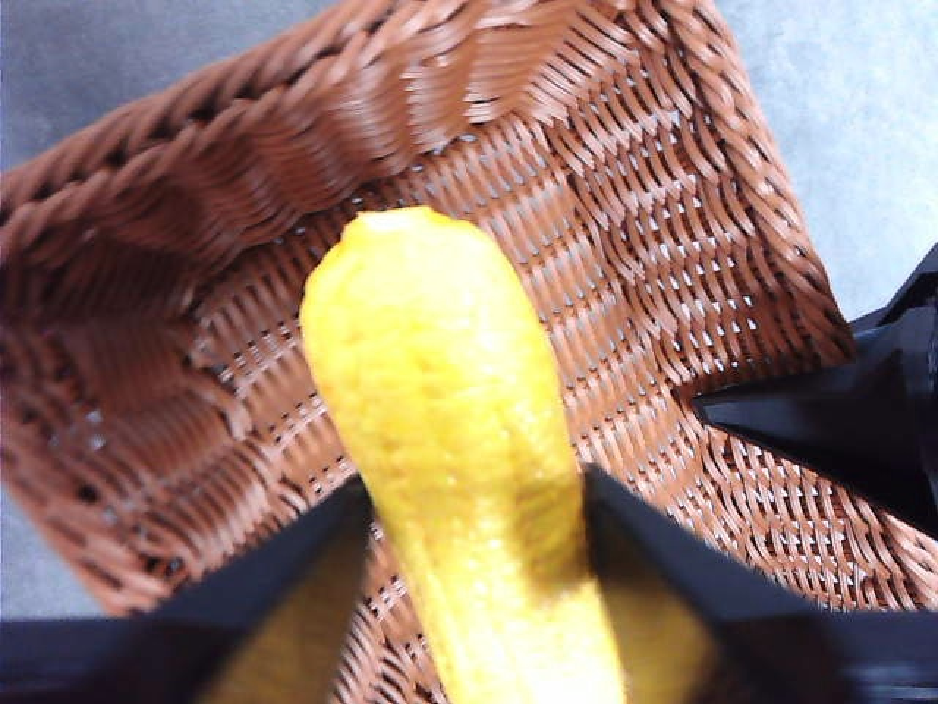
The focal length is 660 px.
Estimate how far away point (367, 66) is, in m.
0.189
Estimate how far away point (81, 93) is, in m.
0.264
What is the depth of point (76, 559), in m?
0.187
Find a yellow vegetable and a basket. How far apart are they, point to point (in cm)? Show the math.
Yellow vegetable: pixel (431, 358), depth ~ 12.1 cm
Basket: pixel (594, 131), depth ~ 24.4 cm
Offset across the image ~ 9.6 cm
Depth offset = 24.4 - 12.1 = 12.3 cm
Distance = sqrt(offset across the image**2 + depth offset**2) = sqrt(9.6**2 + 12.3**2) = 15.6 cm
